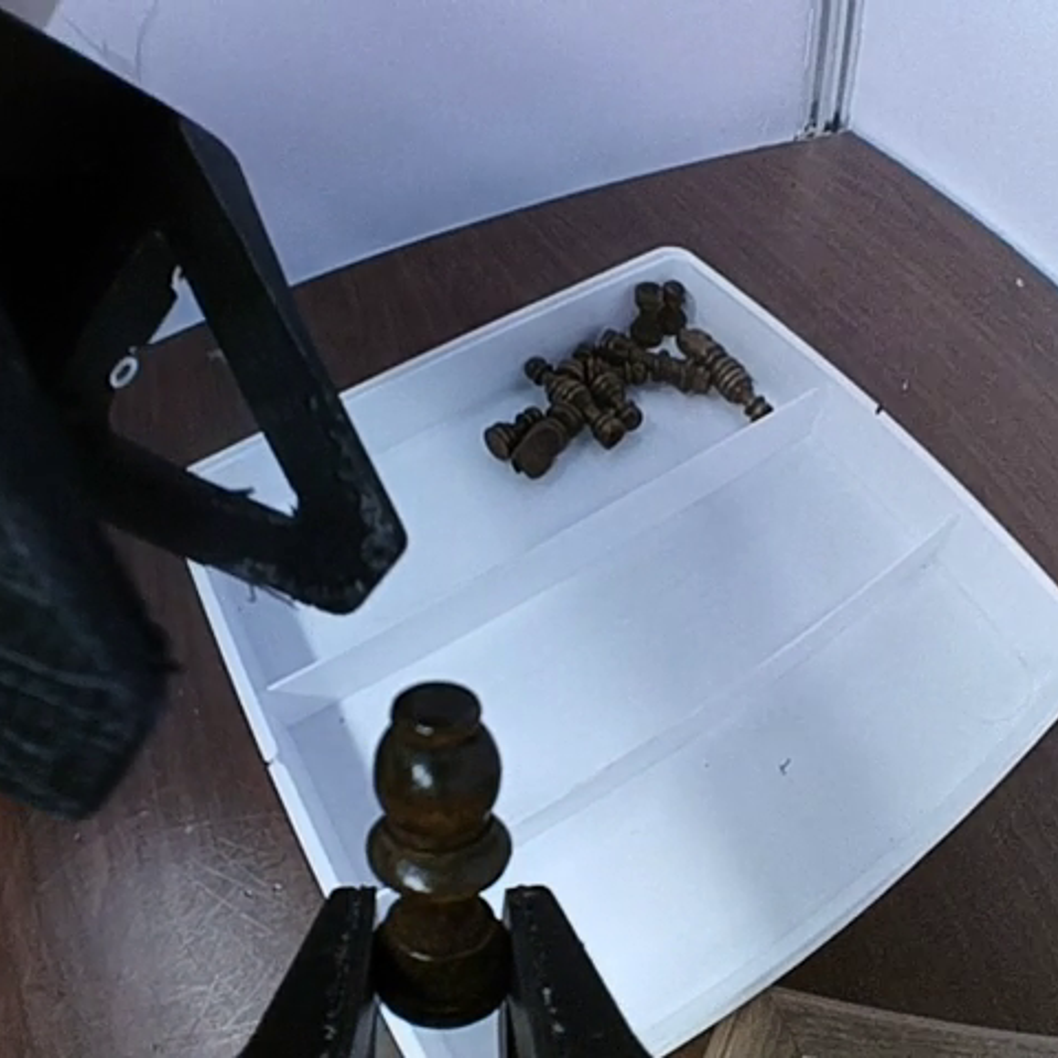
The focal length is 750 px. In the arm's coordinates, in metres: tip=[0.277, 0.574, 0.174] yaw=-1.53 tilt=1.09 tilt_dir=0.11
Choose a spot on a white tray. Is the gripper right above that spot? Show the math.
White tray: pixel (757, 651)
Going straight down, the gripper lands at: (439, 924)
Error right in the image ≈ 0.099 m
Error up in the image ≈ 0.107 m
Image right, in the arm's axes = (cos(yaw), sin(yaw)) = (cos(-1.53), sin(-1.53)) = (0.041, -0.999)
Image up, in the arm's axes = (-sin(yaw), cos(yaw)) = (0.999, 0.041)
Move = error right * image right + error up * image up = 0.099 * (0.041, -0.999) + 0.107 * (0.999, 0.041) = (0.111, -0.095) m
New position = tip + move = (0.277, 0.574) + (0.111, -0.095) = (0.388, 0.479) m
Distance to move = sqrt(0.111^2 + (-0.095)^2) = 0.146 m
Lined up (within 0.02 m)? 0.146 >= 0.02, so no
